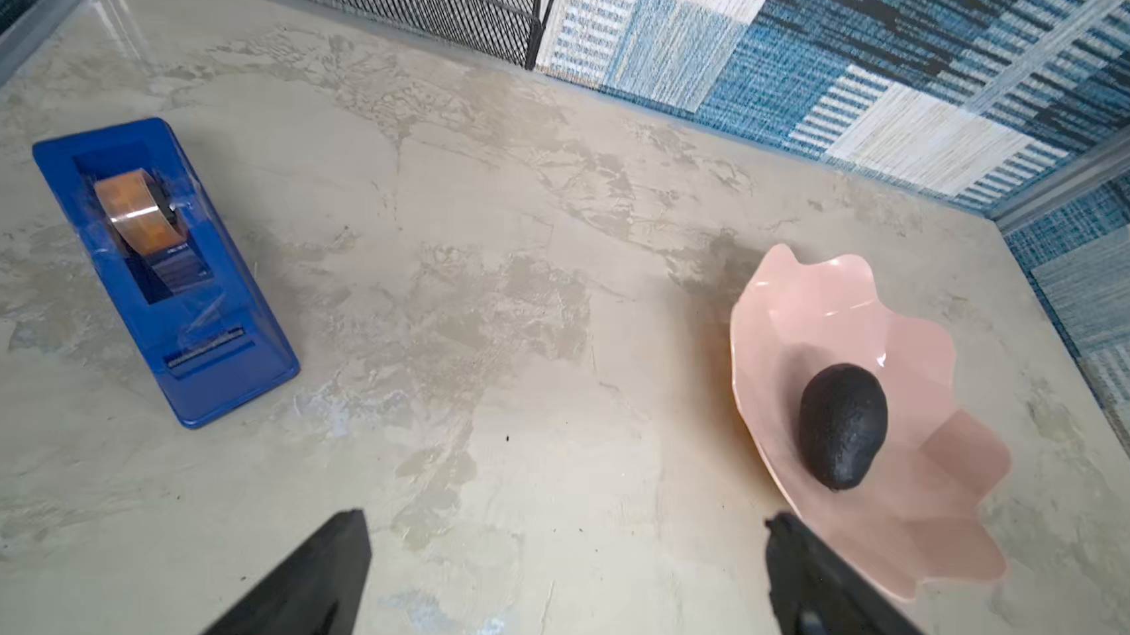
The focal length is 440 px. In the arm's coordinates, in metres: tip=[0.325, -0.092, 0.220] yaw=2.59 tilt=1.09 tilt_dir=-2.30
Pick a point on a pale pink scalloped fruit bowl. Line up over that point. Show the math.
Pale pink scalloped fruit bowl: pixel (811, 318)
Going straight down, the gripper lands at: (455, 579)
Offset right in the image ≈ 0.298 m
Offset up in the image ≈ 0.199 m
Image right, in the arm's axes = (cos(yaw), sin(yaw)) = (cos(2.59), sin(2.59)) = (-0.852, 0.524)
Image up, in the arm's axes = (-sin(yaw), cos(yaw)) = (-0.524, -0.852)
Move = offset right × image right + offset up × image up = 0.298 × (-0.852, 0.524) + 0.199 × (-0.524, -0.852) = (-0.358, -0.013) m
Target = tip + move = (0.325, -0.092) + (-0.358, -0.013) = (-0.033, -0.105) m
Distance to move = √((-0.358)² + (-0.013)²) = 0.358 m
Lined up before the move (within 0.02 m)? 0.358 ≥ 0.02, so no
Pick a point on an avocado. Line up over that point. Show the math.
Avocado: pixel (842, 398)
Going straight down, the gripper lands at: (455, 579)
Offset right in the image ≈ 0.265 m
Offset up in the image ≈ 0.110 m
Image right, in the arm's axes = (cos(yaw), sin(yaw)) = (cos(2.59), sin(2.59)) = (-0.852, 0.524)
Image up, in the arm's axes = (-sin(yaw), cos(yaw)) = (-0.524, -0.852)
Move = offset right × image right + offset up × image up = 0.265 × (-0.852, 0.524) + 0.110 × (-0.524, -0.852) = (-0.283, 0.045) m
Target = tip + move = (0.325, -0.092) + (-0.283, 0.045) = (0.042, -0.047) m
Distance to move = √((-0.283)² + 0.045²) = 0.287 m
Lined up before the move (within 0.02 m)? 0.287 ≥ 0.02, so no
